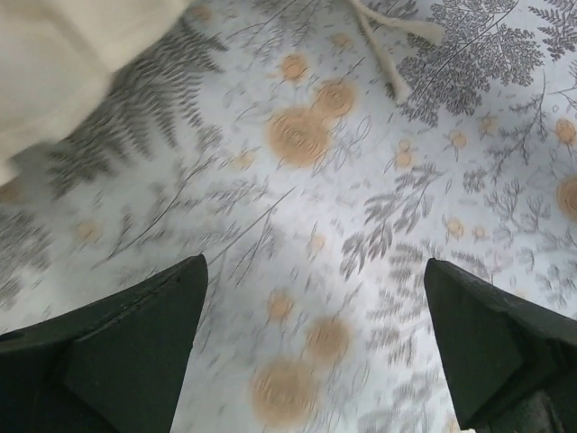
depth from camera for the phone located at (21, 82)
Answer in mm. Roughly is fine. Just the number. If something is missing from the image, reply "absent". absent
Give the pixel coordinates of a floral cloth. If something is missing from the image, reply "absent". (497, 180)
